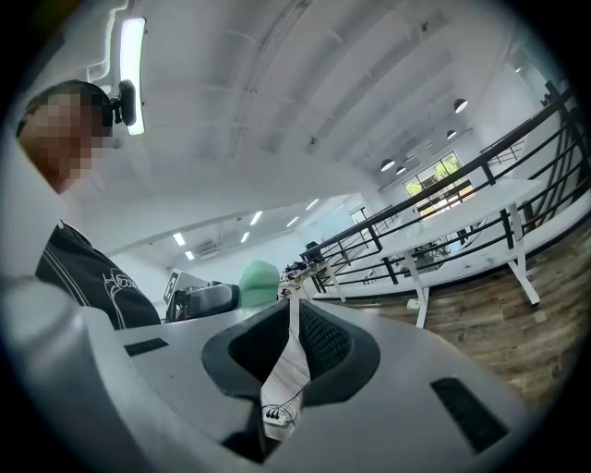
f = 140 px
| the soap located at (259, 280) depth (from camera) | 142 mm |
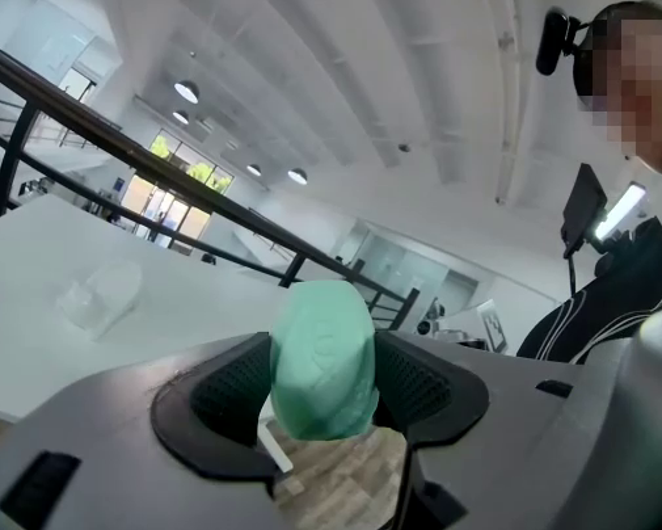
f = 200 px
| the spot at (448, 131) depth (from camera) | 2759 mm |
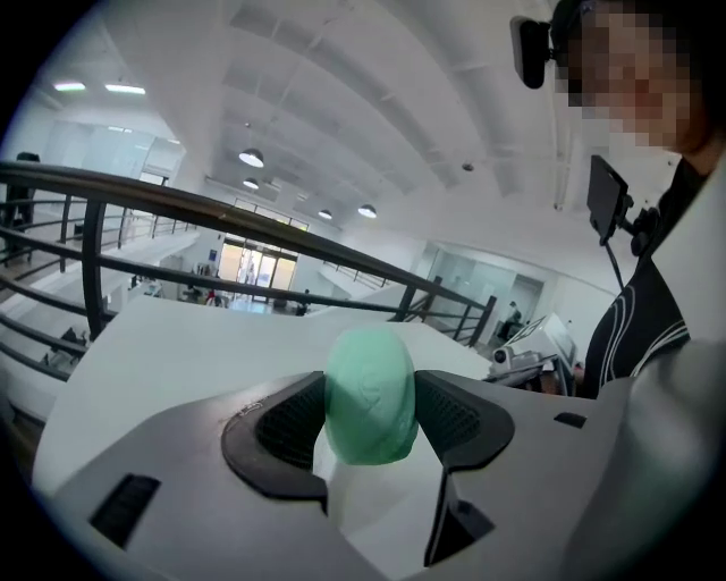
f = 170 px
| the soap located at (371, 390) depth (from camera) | 82 mm |
